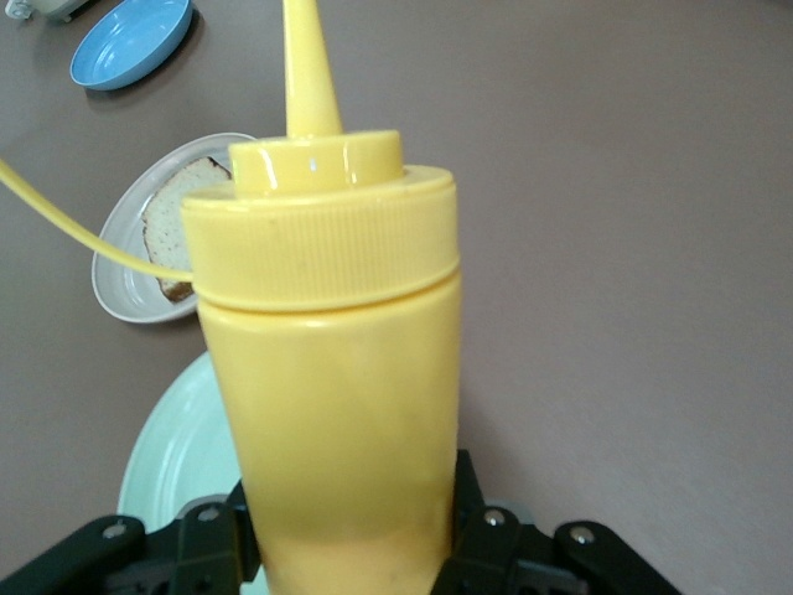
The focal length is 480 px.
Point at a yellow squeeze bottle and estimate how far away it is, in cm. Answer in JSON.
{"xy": [326, 259], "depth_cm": 8.2}
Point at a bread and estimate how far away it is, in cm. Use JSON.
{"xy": [164, 232], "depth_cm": 43.6}
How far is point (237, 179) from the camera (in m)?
0.086
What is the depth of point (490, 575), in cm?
8.8
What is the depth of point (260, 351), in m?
0.089
